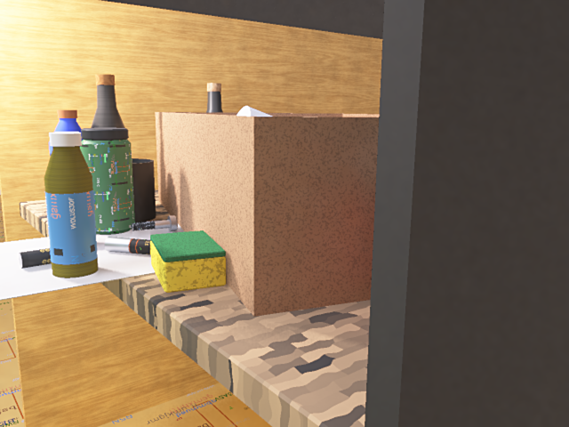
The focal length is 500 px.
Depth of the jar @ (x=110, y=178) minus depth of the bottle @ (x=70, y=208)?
Roughly 17.8 cm
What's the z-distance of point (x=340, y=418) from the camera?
Roughly 29.3 cm
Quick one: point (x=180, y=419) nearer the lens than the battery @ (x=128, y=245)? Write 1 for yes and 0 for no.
0
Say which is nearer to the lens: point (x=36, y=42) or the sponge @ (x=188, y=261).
The sponge @ (x=188, y=261)
